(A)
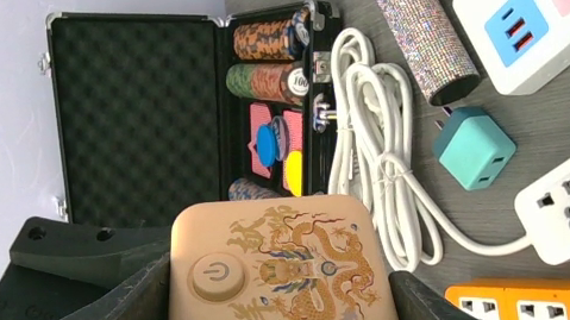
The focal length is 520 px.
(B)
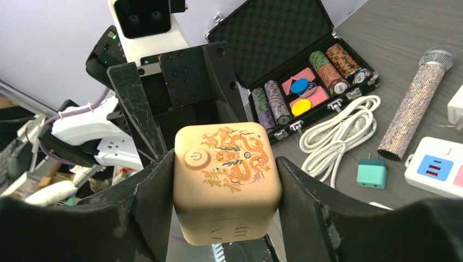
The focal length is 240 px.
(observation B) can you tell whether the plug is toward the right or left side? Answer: right
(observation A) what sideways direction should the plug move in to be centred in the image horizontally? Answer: left
